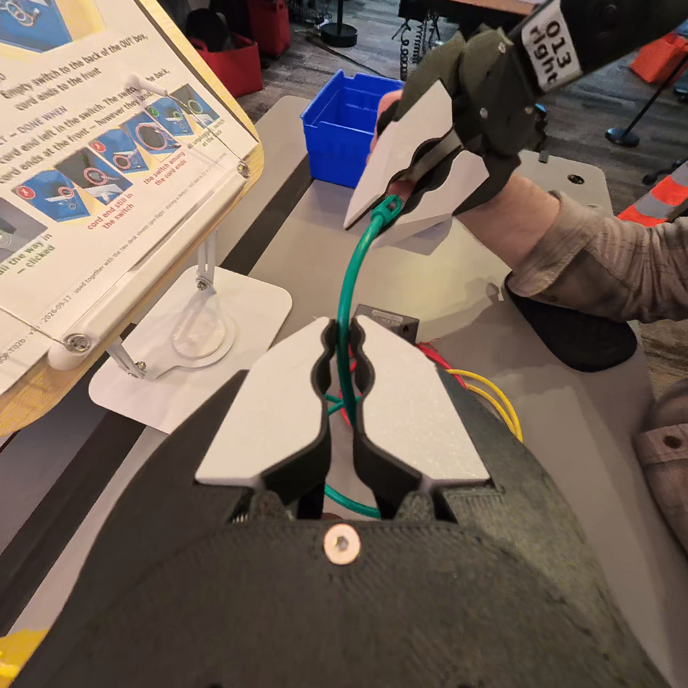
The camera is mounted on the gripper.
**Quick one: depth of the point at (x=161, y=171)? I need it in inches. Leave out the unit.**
8.7

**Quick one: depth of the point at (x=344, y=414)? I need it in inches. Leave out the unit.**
12.9

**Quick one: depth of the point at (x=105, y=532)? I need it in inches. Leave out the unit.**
2.1

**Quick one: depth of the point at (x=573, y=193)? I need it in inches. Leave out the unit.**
23.2

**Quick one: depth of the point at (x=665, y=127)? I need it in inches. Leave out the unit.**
98.4

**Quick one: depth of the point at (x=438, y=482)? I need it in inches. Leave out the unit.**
2.4

